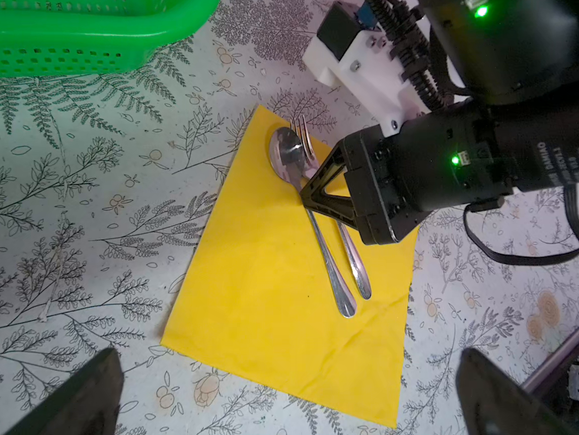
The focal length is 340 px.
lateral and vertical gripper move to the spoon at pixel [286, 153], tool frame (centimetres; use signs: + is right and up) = -0.2, -3.4
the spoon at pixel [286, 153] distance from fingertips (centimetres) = 21.8
